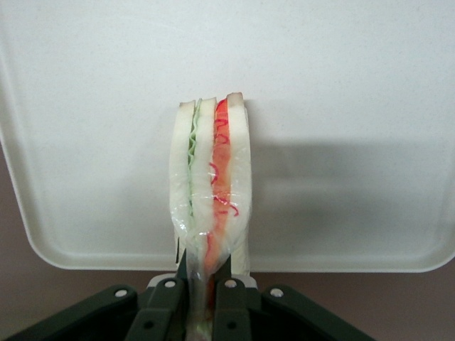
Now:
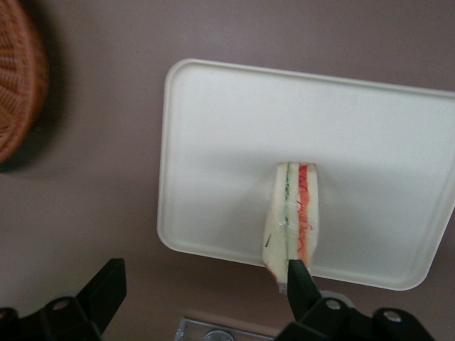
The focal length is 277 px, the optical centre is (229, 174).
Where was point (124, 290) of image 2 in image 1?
on the gripper
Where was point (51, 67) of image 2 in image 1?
out of view
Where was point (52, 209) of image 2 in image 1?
out of view
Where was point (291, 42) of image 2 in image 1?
out of view
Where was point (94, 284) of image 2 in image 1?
on the gripper
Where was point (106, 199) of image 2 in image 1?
out of view
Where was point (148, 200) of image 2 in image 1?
[6, 199]
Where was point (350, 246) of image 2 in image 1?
[333, 214]
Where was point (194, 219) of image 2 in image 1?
[82, 216]
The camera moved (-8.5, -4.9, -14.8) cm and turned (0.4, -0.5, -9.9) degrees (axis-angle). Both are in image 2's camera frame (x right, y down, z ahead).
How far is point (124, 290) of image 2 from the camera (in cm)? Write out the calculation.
In image 1: it moves with the camera, so can't triangulate
Depth by eye ≈ 14.8 cm
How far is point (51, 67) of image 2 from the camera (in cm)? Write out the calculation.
In image 1: out of view, so can't triangulate
Depth by eye ≈ 36.0 cm
